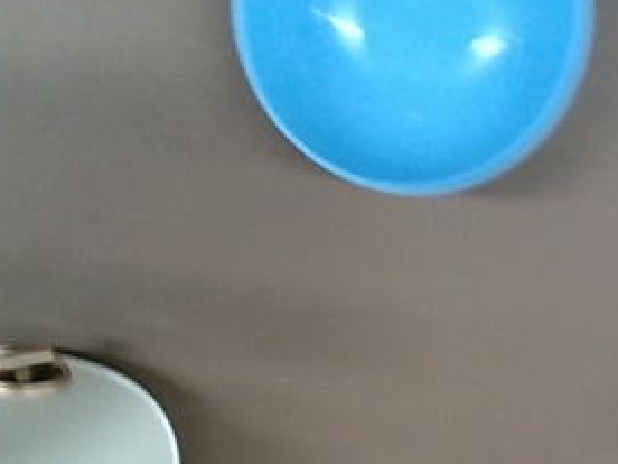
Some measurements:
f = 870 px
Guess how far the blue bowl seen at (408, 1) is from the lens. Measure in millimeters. It's roughly 385 mm from the lens.
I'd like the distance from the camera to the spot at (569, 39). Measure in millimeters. Its depth is about 334 mm.
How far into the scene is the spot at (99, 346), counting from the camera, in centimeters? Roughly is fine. Maybe 46 cm.
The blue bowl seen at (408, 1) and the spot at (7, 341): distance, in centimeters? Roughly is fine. Estimated: 26 cm.
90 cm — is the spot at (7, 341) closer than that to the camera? Yes
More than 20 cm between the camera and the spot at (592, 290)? Yes
